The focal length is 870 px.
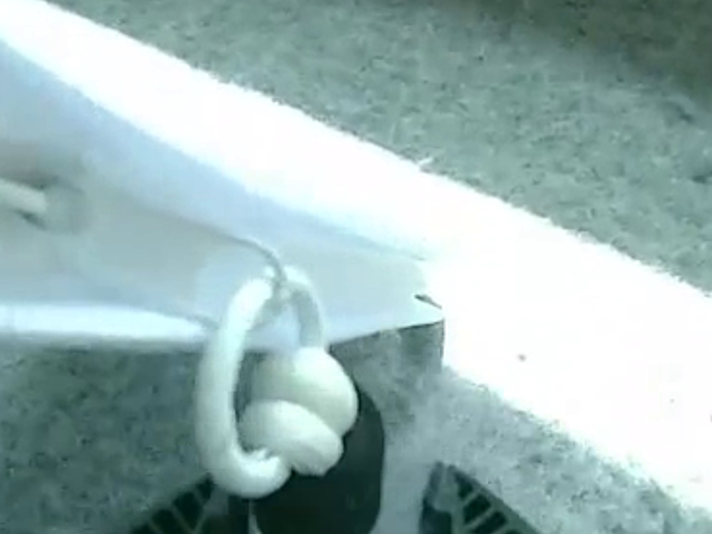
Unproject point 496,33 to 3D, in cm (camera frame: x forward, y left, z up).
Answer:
(36.0, -5.6, 9.3)

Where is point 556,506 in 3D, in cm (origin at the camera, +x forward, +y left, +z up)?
(22.9, -5.3, -6.3)

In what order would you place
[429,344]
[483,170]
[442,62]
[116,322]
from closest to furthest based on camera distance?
[116,322], [429,344], [483,170], [442,62]

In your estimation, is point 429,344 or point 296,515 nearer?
point 296,515

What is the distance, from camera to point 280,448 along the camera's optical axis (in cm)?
11.9

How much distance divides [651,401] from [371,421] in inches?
5.62

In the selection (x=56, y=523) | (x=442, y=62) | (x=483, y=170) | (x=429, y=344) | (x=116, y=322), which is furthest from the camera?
(x=442, y=62)

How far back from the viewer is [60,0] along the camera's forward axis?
38.4 centimetres

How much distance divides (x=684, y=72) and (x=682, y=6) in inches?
1.65

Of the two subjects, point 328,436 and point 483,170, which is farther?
point 483,170

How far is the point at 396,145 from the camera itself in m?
0.320

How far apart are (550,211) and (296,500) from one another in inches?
7.76

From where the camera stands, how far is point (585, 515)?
22.7 centimetres

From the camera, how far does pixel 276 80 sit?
0.346 metres

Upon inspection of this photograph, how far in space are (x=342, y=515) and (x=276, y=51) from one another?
0.874ft

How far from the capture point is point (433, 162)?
31.4 centimetres

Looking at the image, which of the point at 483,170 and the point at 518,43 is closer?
the point at 483,170

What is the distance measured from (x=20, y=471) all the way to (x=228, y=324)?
0.152 metres

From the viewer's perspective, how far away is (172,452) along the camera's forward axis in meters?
0.240

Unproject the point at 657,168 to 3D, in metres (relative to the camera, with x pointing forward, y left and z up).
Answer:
(0.309, -0.103, 0.033)

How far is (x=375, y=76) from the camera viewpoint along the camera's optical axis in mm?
346

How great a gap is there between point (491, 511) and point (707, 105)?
255 mm

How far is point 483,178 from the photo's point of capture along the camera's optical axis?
0.308m
